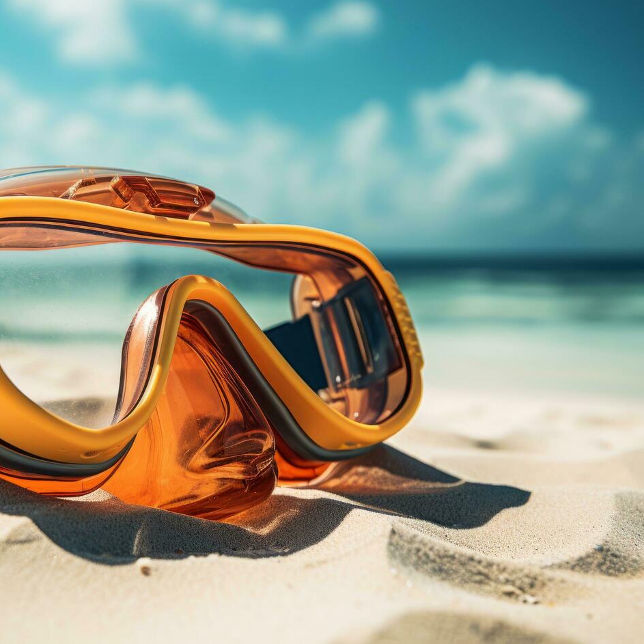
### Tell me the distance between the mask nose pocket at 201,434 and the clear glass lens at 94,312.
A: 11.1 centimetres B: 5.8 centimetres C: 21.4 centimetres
B: 5.8 centimetres

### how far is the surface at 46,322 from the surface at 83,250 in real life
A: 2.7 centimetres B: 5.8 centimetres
A: 2.7 centimetres

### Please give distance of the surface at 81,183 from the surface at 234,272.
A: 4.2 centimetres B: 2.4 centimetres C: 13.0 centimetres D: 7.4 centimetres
D: 7.4 centimetres

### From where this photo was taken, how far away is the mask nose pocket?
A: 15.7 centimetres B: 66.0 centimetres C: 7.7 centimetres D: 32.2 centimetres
D: 32.2 centimetres

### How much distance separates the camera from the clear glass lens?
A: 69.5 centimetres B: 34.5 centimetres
B: 34.5 centimetres

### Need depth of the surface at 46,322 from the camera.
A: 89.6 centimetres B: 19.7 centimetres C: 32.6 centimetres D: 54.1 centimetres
C: 32.6 centimetres

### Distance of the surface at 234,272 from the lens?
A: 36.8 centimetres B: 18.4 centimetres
A: 36.8 centimetres

